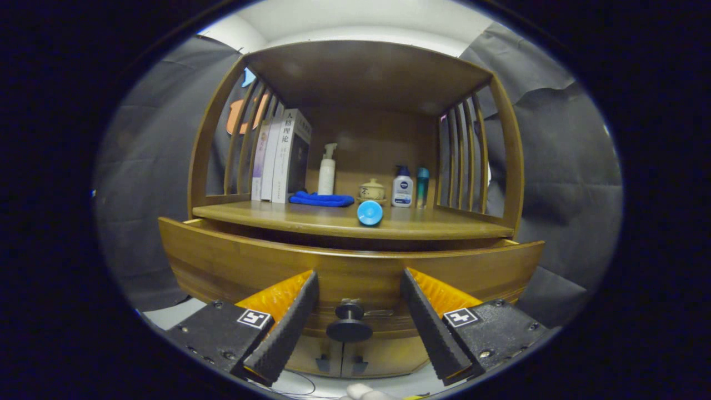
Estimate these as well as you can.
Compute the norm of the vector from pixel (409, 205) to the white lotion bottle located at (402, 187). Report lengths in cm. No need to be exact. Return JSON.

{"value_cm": 7}

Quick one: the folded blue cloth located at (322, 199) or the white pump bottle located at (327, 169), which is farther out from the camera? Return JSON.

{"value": "white pump bottle"}

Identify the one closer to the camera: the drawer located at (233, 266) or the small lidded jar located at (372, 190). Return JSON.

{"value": "drawer"}

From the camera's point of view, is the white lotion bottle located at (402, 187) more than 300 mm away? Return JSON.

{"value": true}

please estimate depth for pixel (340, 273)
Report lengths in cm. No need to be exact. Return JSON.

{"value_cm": 15}

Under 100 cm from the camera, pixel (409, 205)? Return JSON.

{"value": true}

